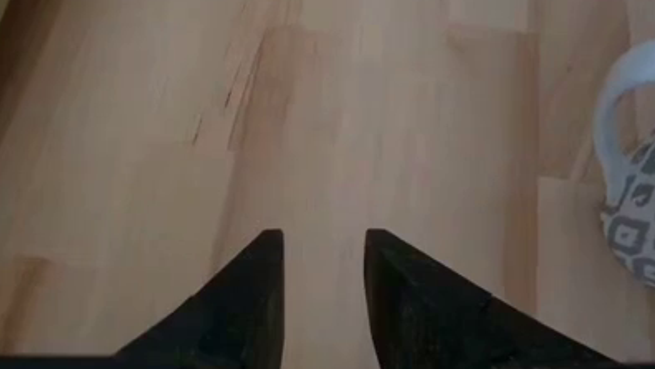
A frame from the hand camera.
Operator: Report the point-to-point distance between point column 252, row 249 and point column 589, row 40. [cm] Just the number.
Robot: 25.5
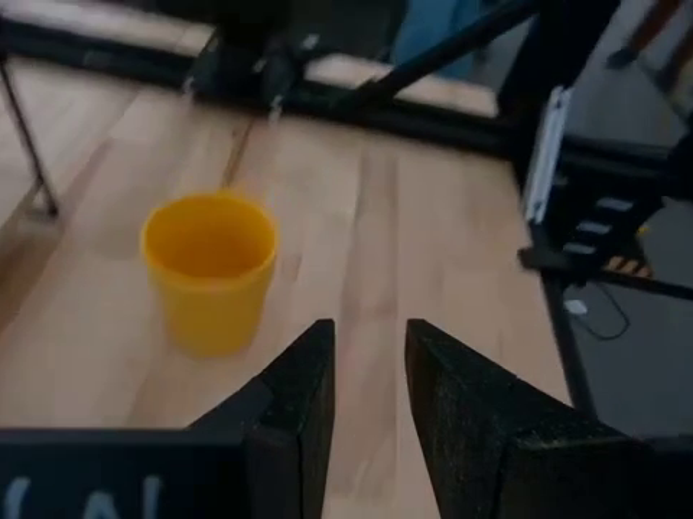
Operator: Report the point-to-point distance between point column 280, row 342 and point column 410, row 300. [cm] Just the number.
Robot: 12.7
